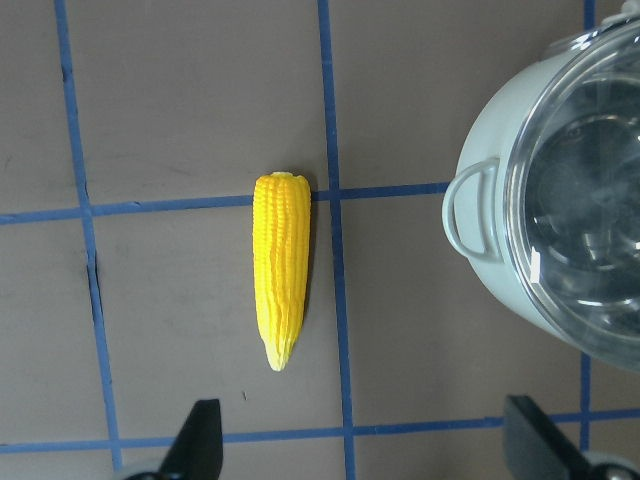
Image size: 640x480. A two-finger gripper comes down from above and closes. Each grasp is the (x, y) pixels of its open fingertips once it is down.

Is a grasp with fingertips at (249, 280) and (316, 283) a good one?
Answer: Yes

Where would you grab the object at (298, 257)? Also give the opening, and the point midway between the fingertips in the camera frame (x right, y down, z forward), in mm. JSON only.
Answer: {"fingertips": [[245, 268], [318, 274]], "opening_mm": 69, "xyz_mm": [-39, 30, 432]}

